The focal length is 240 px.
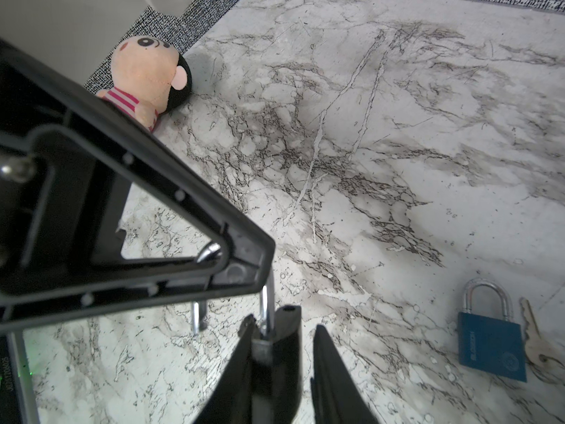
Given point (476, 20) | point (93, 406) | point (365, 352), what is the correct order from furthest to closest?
point (476, 20) → point (93, 406) → point (365, 352)

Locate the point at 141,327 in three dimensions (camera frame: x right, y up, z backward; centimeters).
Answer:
(-15.7, -12.0, -27.2)

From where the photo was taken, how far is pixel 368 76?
0.309 m

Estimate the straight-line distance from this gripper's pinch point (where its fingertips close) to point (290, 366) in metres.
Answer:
0.011

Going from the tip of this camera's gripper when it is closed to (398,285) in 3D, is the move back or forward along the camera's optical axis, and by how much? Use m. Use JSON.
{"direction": "forward", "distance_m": 0.114}

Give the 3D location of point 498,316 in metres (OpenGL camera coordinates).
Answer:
(0.167, -0.075, -0.181)

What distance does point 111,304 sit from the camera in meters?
0.066

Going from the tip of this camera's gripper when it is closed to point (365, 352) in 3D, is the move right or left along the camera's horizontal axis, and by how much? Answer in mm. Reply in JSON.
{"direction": "right", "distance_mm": 68}

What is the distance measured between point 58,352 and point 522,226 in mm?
501

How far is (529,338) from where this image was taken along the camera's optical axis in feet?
0.564

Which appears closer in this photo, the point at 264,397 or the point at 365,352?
the point at 264,397

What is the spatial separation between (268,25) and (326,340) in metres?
0.496

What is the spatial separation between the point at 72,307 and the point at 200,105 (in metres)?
0.389

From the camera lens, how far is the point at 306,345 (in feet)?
0.706

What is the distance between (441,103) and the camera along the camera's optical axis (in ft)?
0.863

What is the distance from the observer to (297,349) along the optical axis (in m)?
0.087

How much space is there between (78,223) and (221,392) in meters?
0.064

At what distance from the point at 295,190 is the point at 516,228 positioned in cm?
20.5

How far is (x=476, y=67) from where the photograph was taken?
266mm

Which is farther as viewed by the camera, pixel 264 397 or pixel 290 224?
pixel 290 224

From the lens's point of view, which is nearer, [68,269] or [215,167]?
[68,269]

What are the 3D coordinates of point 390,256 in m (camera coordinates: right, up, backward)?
(0.101, -0.039, -0.221)

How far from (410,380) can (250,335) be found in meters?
0.170

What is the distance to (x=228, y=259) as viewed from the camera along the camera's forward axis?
0.073m

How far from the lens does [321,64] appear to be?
0.345 meters

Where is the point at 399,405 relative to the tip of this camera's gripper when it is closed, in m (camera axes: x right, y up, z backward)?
(0.088, -0.089, -0.085)

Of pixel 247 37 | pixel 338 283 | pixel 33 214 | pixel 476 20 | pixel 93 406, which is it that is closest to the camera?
pixel 33 214
